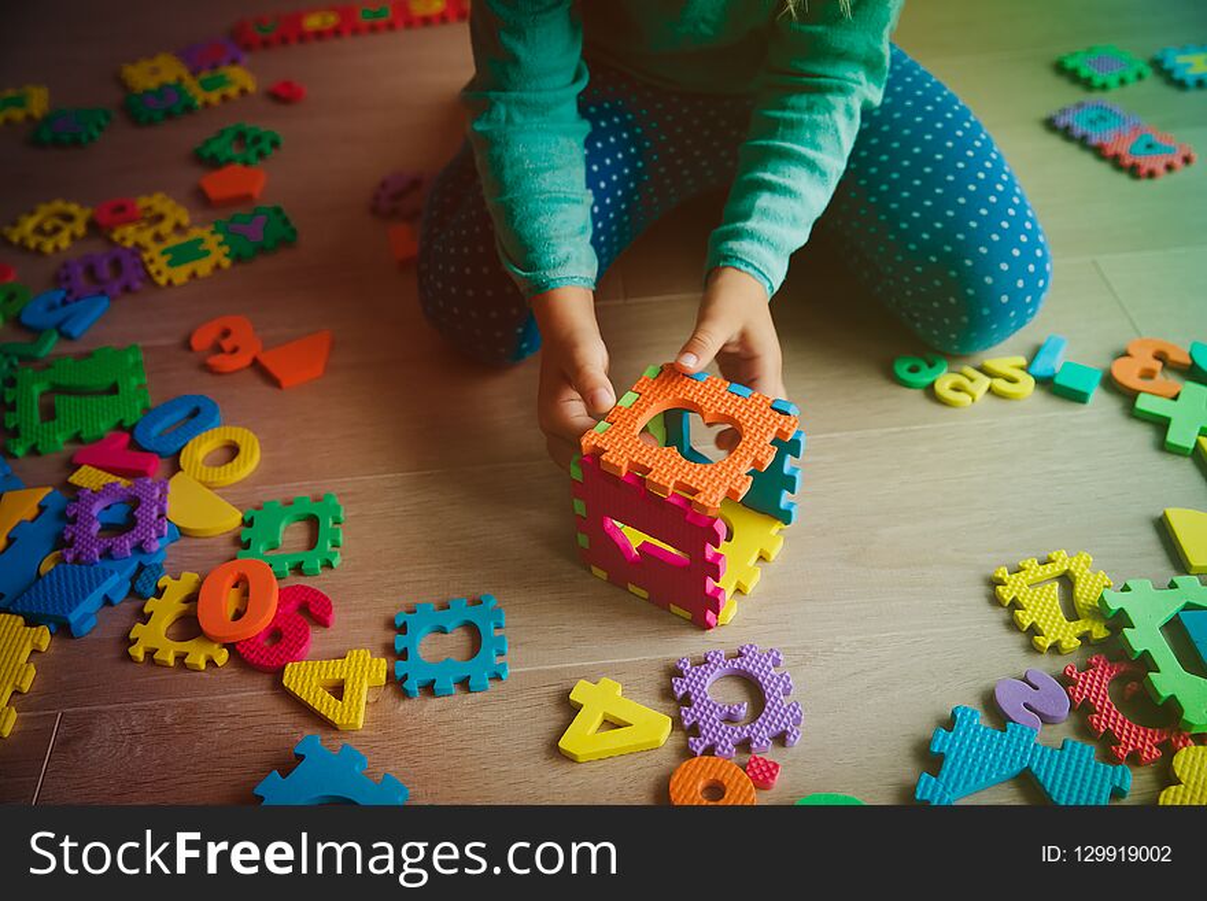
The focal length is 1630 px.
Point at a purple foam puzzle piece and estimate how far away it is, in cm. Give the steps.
Position in the image: (729, 713)
Endpoints: (675, 694), (803, 713)
Size in the image = √((803 - 675)² + (713 - 694)²) = 129 px
True size ≈ 8.1 cm
Depth = focal length × true size / size in the image = 1630 × 8.1 / 129 = 102.3 cm
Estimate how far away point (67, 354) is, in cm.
130.3
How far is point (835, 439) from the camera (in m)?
1.18
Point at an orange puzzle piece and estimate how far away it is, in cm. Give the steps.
Position in the image: (711, 410)
Endpoints: (584, 435), (798, 427)
Size in the image = √((798 - 584)² + (435 - 427)²) = 214 px
True size ≈ 13.2 cm
Depth = focal length × true size / size in the image = 1630 × 13.2 / 214 = 100.5 cm
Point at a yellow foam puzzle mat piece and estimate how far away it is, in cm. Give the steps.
Position in the image: (616, 713)
Endpoints: (572, 722), (670, 727)
Size in the image = √((670 - 572)² + (727 - 722)²) = 98 px
True size ≈ 6.1 cm
Depth = focal length × true size / size in the image = 1630 × 6.1 / 98 = 101.5 cm
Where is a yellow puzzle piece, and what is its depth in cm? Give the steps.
Position in the image: (1048, 599)
Endpoints: (993, 573), (1110, 630)
Size in the image = √((1110 - 993)² + (630 - 573)²) = 130 px
True size ≈ 8.4 cm
Depth = focal length × true size / size in the image = 1630 × 8.4 / 130 = 105.3 cm
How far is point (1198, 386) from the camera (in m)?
1.18
